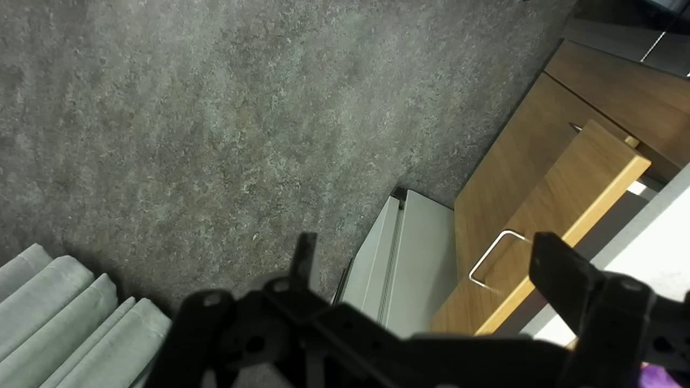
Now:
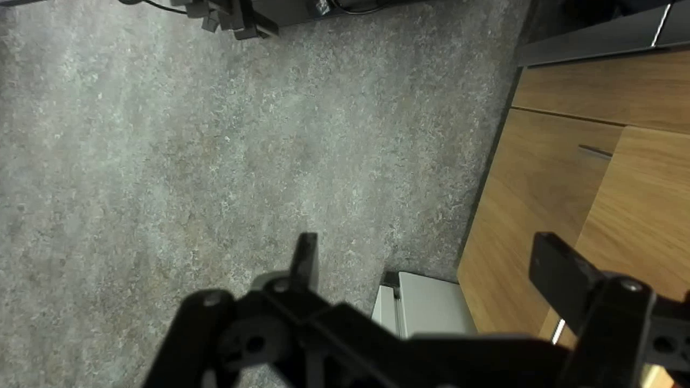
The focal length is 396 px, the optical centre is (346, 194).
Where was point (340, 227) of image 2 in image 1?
[368, 141]
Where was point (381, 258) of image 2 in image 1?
[396, 175]
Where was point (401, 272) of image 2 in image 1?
[409, 190]
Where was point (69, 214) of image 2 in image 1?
[142, 75]
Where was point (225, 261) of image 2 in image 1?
[266, 147]
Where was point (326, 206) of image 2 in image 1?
[361, 120]
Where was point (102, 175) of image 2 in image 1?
[175, 48]
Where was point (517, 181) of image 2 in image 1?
[523, 138]
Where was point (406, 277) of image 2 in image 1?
[413, 195]
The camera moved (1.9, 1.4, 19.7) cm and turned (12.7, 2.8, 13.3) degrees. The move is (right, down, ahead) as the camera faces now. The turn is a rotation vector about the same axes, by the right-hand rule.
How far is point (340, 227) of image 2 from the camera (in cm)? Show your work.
Match in image 1: (368, 141)
Lens distortion: small
With the camera's turn undone = (368, 141) rotated by (-12.7, -2.8, -13.3) degrees = (346, 227)
Shift in x = 346 - 340 = 6 px, too small to triangulate
Depth by eye ≈ 118.8 cm
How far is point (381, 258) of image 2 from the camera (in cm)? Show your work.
Match in image 1: (396, 175)
Lens distortion: small
With the camera's turn undone = (396, 175) rotated by (-12.7, -2.8, -13.3) degrees = (381, 254)
Shift in y = 254 - 258 = -4 px, too small to triangulate
Depth by eye ≈ 119.7 cm
